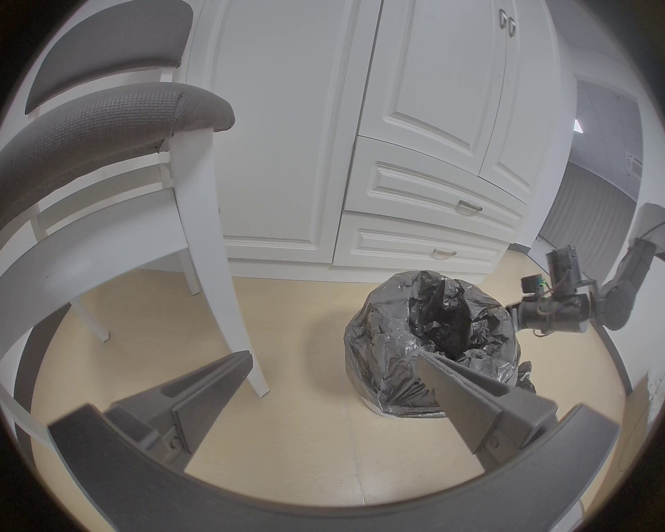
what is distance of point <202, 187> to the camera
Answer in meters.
0.086 m
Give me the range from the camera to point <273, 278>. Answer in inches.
22.7 in
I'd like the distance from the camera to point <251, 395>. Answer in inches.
11.7 in
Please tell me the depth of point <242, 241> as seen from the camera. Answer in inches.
18.6 in
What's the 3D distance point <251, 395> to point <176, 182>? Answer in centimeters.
39.0 cm
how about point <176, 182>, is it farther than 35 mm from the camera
yes
